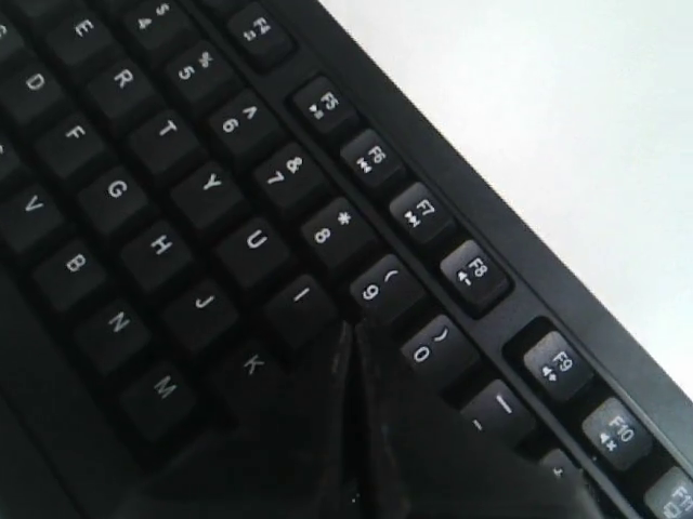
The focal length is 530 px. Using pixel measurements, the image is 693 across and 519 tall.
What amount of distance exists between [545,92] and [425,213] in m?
0.064

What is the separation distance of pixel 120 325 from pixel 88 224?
0.027 m

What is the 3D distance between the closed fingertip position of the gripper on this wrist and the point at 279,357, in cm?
1.9

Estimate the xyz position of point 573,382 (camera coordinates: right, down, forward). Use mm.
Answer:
(53, 33, 124)

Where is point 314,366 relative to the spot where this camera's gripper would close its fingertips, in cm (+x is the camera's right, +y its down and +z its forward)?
(-0.7, -1.1, -2.8)

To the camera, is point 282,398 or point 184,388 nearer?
point 282,398

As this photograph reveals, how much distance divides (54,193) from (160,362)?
0.052 meters

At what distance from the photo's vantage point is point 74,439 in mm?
125

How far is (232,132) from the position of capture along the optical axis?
0.138 meters

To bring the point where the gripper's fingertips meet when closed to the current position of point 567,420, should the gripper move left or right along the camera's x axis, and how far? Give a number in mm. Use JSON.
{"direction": "right", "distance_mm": 49}

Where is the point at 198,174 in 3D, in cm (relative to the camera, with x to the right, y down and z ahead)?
(-3.7, -1.6, 13.6)

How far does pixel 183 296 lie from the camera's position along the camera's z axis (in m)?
0.130

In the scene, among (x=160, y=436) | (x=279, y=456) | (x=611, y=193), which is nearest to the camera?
(x=279, y=456)

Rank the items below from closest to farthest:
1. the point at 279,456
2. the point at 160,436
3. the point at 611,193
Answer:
the point at 279,456 → the point at 160,436 → the point at 611,193

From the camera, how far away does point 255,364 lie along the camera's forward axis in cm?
12.6

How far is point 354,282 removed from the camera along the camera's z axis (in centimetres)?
12.9

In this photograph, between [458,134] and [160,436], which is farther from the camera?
[458,134]

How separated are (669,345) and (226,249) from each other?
122mm

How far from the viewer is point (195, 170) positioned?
0.139m

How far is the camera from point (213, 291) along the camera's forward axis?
130 mm

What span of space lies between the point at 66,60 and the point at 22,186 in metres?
0.036

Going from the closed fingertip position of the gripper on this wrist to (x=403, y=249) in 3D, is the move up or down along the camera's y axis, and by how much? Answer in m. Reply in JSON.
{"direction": "up", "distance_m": 0.031}

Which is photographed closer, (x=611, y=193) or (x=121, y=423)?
(x=121, y=423)

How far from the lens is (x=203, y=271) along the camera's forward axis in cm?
13.2

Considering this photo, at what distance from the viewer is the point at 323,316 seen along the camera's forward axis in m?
0.128

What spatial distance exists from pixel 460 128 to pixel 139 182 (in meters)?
0.093

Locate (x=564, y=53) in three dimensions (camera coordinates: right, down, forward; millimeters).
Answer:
(68, -57, 166)
